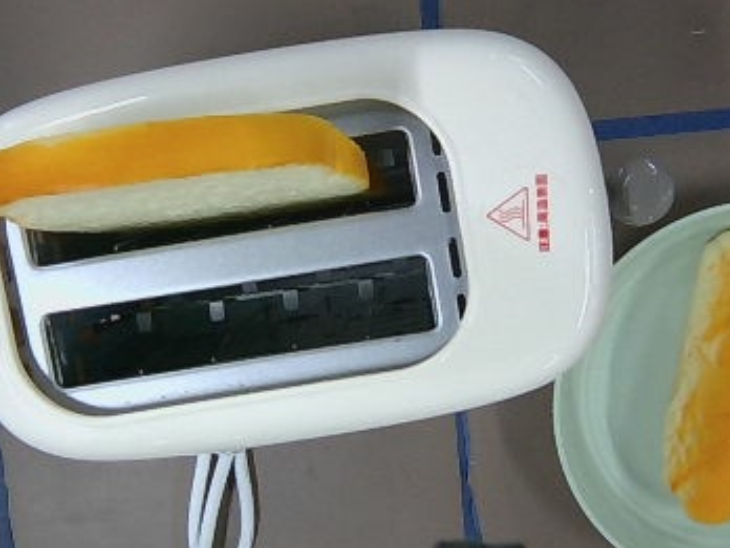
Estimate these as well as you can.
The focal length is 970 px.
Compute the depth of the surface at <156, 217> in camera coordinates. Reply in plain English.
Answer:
I'd say 12.4 in.
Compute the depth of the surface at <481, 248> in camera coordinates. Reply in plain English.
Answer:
Looks like 12.3 in.
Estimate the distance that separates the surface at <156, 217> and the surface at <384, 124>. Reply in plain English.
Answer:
About 3.1 in apart.
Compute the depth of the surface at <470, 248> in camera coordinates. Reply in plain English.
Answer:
The depth is 12.3 in.
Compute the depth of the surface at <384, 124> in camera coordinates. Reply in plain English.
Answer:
I'd say 12.3 in.
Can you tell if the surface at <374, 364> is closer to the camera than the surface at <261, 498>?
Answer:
Yes.
